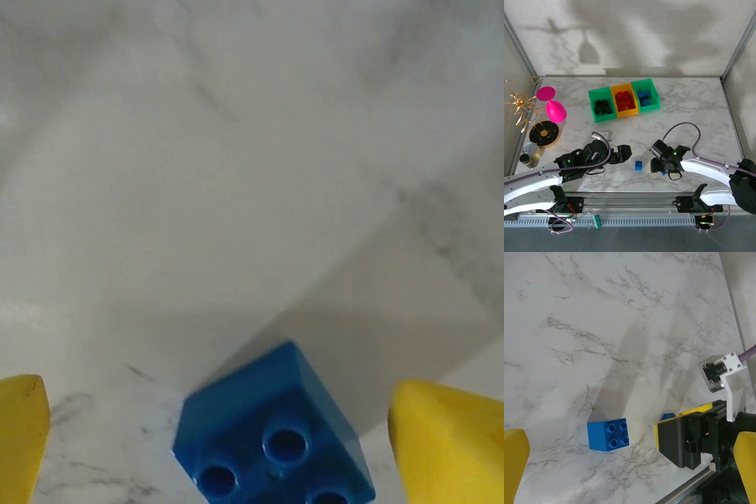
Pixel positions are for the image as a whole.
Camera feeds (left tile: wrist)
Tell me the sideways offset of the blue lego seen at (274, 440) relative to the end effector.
Right by 0.4 inches.
